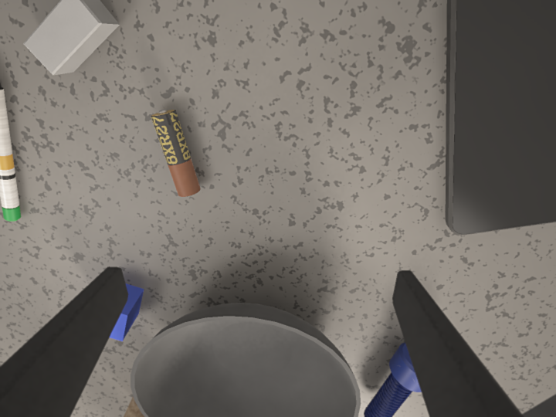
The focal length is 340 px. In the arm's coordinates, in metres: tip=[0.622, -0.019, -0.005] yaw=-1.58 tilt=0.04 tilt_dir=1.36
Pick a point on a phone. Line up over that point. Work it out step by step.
Phone: pixel (500, 114)
Spot straight below the gripper: (275, 189)
Gap right in the image ≈ 0.122 m
Gap up in the image ≈ 0.050 m
Image right, in the arm's axes = (cos(yaw), sin(yaw)) = (cos(-1.58), sin(-1.58)) = (-0.009, -1.000)
Image up, in the arm's axes = (-sin(yaw), cos(yaw)) = (1.000, -0.009)
Move = gap right × image right + gap up × image up = 0.122 × (-0.009, -1.000) + 0.050 × (1.000, -0.009) = (0.049, -0.122) m
Target = tip + move = (0.622, -0.019) + (0.049, -0.122) = (0.671, -0.141) m
Distance to move = √(0.049² + (-0.122)²) = 0.131 m
Lined up already (within 0.02 m)? 0.131 ≥ 0.02, so no
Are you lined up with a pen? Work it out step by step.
Pen: pixel (7, 167)
Spot straight below the gripper: (275, 189)
Gap right in the image ≈ -0.169 m
Gap up in the image ≈ 0.014 m
Image right, in the arm's axes = (cos(yaw), sin(yaw)) = (cos(-1.58), sin(-1.58)) = (-0.009, -1.000)
Image up, in the arm's axes = (-sin(yaw), cos(yaw)) = (1.000, -0.009)
Move = gap right × image right + gap up × image up = -0.169 × (-0.009, -1.000) + 0.014 × (1.000, -0.009) = (0.016, 0.169) m
Target = tip + move = (0.622, -0.019) + (0.016, 0.169) = (0.638, 0.150) m
Distance to move = √(0.016² + 0.169²) = 0.170 m
Lined up (within 0.02 m)? 0.170 ≥ 0.02, so no
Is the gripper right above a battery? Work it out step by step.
Battery: pixel (176, 152)
Spot straight below the gripper: (275, 189)
Gap right in the image ≈ -0.056 m
Gap up in the image ≈ 0.027 m
Image right, in the arm's axes = (cos(yaw), sin(yaw)) = (cos(-1.58), sin(-1.58)) = (-0.009, -1.000)
Image up, in the arm's axes = (-sin(yaw), cos(yaw)) = (1.000, -0.009)
Move = gap right × image right + gap up × image up = -0.056 × (-0.009, -1.000) + 0.027 × (1.000, -0.009) = (0.028, 0.056) m
Target = tip + move = (0.622, -0.019) + (0.028, 0.056) = (0.650, 0.037) m
Distance to move = √(0.028² + 0.056²) = 0.063 m
Lined up (within 0.02 m)? 0.063 ≥ 0.02, so no
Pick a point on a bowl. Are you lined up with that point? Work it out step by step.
Bowl: pixel (242, 367)
Spot straight below the gripper: (275, 189)
Gap right in the image ≈ -0.028 m
Gap up in the image ≈ -0.166 m
Image right, in the arm's axes = (cos(yaw), sin(yaw)) = (cos(-1.58), sin(-1.58)) = (-0.009, -1.000)
Image up, in the arm's axes = (-sin(yaw), cos(yaw)) = (1.000, -0.009)
Move = gap right × image right + gap up × image up = -0.028 × (-0.009, -1.000) + (-0.166) × (1.000, -0.009) = (-0.166, 0.029) m
Target = tip + move = (0.622, -0.019) + (-0.166, 0.029) = (0.456, 0.010) m
Distance to move = √((-0.166)² + 0.029²) = 0.169 m
Lined up (within 0.02 m)? 0.169 ≥ 0.02, so no
